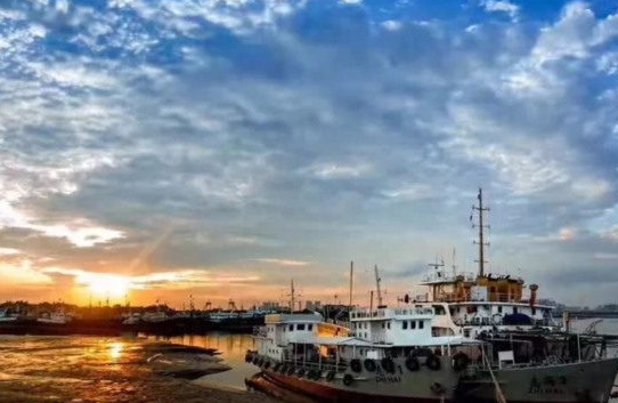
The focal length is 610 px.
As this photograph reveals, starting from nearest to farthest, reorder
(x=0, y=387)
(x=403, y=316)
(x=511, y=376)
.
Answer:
(x=511, y=376) < (x=403, y=316) < (x=0, y=387)

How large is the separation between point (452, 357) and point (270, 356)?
18.1 metres

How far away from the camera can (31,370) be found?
51.7 meters

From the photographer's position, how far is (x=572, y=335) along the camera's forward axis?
32086 millimetres

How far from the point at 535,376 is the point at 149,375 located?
32243 mm

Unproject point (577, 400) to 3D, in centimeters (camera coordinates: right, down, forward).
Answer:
(1283, 952, 2838)

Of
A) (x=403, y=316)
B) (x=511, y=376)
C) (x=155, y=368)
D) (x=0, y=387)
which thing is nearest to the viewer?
(x=511, y=376)

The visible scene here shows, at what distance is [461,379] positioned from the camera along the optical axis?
2835 cm

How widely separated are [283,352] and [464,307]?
1251 centimetres

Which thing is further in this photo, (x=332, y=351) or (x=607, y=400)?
(x=332, y=351)

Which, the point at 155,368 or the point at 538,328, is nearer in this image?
the point at 538,328

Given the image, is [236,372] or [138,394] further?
[236,372]

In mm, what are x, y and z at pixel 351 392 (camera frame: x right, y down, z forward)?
(2223, 9809, 31210)

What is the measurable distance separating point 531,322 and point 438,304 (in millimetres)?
5583

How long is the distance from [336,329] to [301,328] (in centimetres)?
253

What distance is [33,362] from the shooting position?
58.8 metres

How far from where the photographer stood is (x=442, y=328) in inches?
1402

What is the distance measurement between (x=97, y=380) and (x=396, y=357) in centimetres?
2514

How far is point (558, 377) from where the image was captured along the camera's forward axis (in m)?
28.0

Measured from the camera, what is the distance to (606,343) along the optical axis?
109 ft

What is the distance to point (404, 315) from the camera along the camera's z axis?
3321 cm

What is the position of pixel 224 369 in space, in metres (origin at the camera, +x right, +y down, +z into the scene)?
(-7.79, 15.58, 57.01)

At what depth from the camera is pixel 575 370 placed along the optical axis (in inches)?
1109
